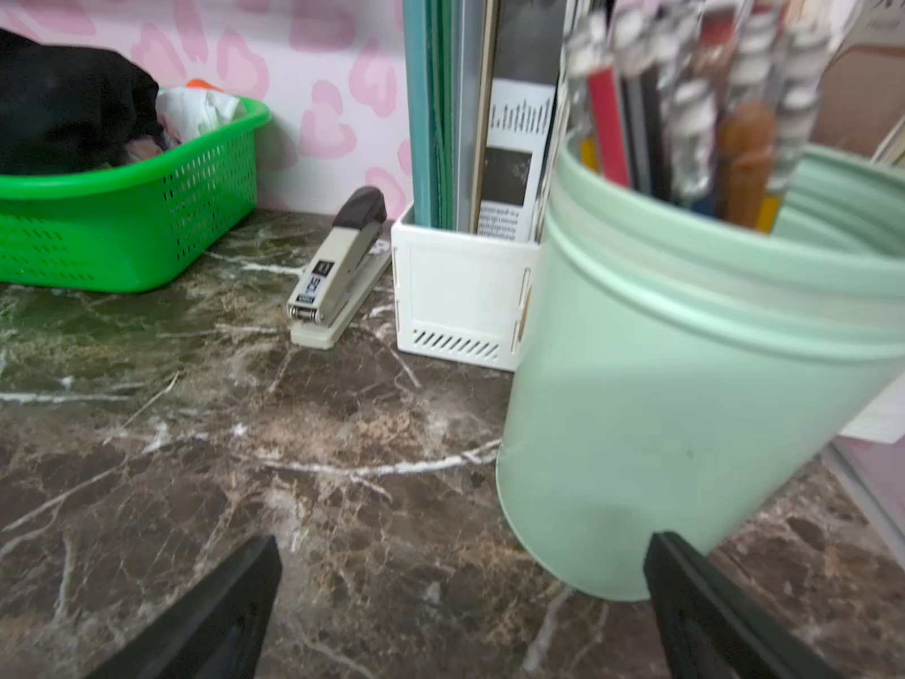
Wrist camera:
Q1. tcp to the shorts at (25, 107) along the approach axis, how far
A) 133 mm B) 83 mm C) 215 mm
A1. C)

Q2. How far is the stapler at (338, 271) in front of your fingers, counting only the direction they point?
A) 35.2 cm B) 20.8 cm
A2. B)

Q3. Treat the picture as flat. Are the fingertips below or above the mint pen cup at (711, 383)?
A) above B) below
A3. B)

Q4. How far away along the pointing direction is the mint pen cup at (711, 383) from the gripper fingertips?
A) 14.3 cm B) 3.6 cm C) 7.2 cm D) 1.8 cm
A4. D)

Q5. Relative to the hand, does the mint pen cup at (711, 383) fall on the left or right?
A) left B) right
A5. B)

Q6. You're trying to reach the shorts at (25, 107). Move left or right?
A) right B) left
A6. B)

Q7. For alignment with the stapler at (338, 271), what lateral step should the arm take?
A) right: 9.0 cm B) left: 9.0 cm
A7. B)

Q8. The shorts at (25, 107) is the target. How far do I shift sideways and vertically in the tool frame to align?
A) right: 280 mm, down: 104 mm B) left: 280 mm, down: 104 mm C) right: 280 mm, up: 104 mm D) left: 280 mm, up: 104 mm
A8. D)

